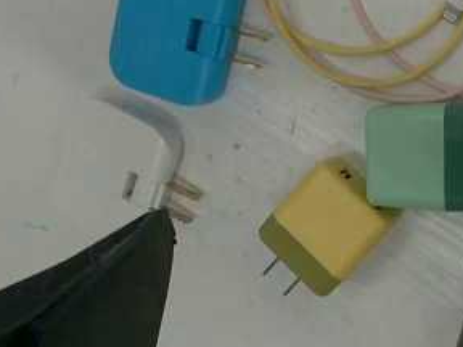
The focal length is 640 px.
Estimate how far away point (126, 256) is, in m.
0.117
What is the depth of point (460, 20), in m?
0.255
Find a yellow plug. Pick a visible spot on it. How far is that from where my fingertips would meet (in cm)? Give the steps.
Where the fingertips would meet: pixel (322, 227), depth ≈ 14.9 cm
Yellow plug: pixel (323, 228), depth ≈ 25.8 cm
Forward = object depth - fingertip depth = 25.8 - 14.9 = 10.9 cm
Right of the fingertips ≈ 0.0 cm
Down from the fingertips ≈ 1.4 cm
Straight-line distance = √(forward² + right² + down²) = √(10.9² + 0.0² + 1.4²) = 11.0 cm
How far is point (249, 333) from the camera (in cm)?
30.5
